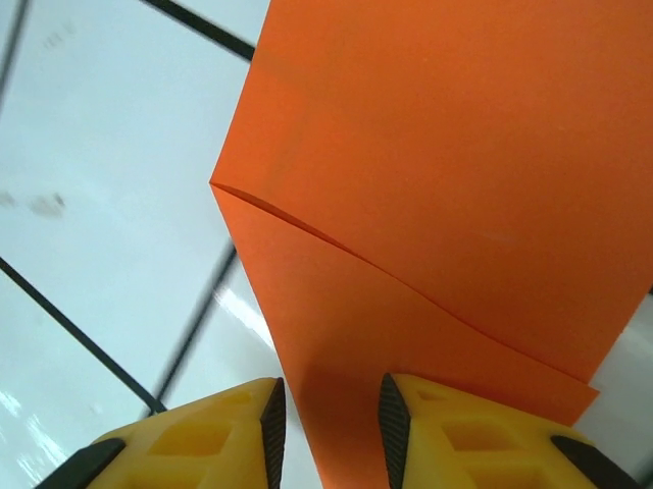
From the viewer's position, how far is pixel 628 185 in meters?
0.076

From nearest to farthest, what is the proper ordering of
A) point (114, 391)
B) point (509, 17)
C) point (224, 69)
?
point (509, 17) → point (224, 69) → point (114, 391)

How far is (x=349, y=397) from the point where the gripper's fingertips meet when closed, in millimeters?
9

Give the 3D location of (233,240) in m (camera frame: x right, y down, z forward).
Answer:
(-0.024, -0.002, 0.104)

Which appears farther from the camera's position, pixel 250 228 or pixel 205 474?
pixel 250 228

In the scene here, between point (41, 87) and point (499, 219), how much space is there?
13.7 centimetres

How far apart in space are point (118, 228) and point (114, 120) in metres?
0.031

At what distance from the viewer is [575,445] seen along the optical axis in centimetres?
6.0

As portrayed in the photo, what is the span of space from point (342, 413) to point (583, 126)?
0.273 feet

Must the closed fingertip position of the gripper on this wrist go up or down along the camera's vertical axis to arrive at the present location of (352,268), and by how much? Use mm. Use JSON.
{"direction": "up", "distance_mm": 30}

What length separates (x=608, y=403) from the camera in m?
0.079

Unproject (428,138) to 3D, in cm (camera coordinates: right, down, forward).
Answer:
(2.2, -2.4, 8.7)

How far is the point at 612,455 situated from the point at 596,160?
0.059 m

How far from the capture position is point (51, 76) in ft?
0.397

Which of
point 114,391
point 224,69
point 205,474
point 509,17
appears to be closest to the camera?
point 205,474

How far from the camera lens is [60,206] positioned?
0.411 ft

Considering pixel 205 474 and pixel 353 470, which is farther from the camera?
pixel 353 470

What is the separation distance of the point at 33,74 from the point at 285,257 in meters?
0.100

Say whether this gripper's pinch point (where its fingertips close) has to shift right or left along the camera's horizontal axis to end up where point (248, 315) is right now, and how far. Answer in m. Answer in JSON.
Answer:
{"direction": "left", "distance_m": 0.022}

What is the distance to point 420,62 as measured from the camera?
8.6 cm

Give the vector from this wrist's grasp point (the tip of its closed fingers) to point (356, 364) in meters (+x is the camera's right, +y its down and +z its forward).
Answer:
(0.005, -0.006, 0.005)

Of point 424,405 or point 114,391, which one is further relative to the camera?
point 114,391

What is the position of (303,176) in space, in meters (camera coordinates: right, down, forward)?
(-0.006, -0.018, 0.099)

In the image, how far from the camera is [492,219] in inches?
3.33

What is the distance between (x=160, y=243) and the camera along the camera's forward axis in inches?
4.44

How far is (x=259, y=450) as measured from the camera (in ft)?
0.246

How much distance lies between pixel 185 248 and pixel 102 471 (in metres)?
0.062
